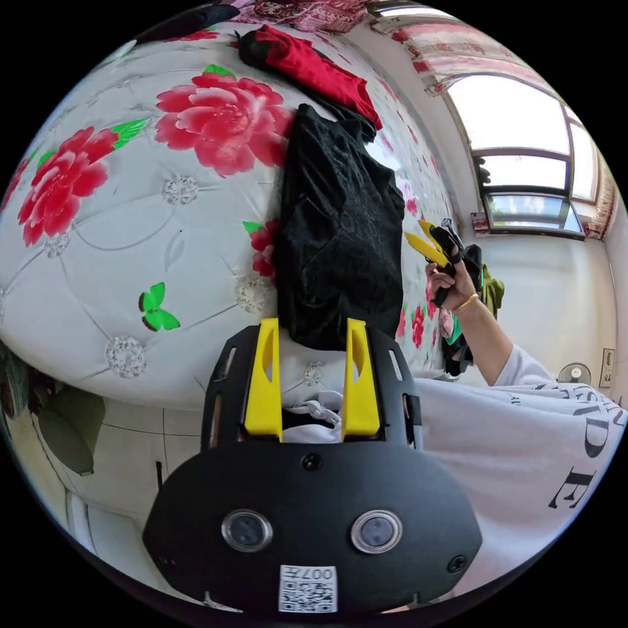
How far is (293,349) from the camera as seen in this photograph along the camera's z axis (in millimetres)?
212

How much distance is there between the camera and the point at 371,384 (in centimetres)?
7.7

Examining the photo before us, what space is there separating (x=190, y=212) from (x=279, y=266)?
10.4 centimetres

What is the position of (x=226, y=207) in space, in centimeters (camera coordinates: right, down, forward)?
(-8.8, -10.9, 14.9)

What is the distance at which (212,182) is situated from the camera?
135mm

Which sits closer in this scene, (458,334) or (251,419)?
(251,419)

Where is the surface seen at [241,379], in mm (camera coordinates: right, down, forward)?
(-34, 27, 77)

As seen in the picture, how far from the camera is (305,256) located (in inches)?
7.54

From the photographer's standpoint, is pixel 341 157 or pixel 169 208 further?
pixel 341 157

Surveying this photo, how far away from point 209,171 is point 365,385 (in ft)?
0.73

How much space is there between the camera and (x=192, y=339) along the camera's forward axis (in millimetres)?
135

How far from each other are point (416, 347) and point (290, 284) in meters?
0.52

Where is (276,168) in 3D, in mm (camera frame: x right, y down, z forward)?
(-48, -183, 178)

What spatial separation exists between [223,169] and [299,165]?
0.311 ft

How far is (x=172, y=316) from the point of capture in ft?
0.40

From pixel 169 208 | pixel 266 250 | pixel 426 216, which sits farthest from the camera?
pixel 426 216

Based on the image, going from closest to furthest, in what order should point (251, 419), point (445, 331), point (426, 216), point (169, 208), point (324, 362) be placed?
1. point (251, 419)
2. point (169, 208)
3. point (324, 362)
4. point (426, 216)
5. point (445, 331)

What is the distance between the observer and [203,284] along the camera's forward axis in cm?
14.0

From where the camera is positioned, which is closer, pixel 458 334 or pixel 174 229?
pixel 174 229

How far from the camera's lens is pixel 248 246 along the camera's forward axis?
0.552 ft

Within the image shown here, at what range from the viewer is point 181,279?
0.13 metres

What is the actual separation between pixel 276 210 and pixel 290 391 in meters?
0.21

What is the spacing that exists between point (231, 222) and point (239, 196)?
0.03m
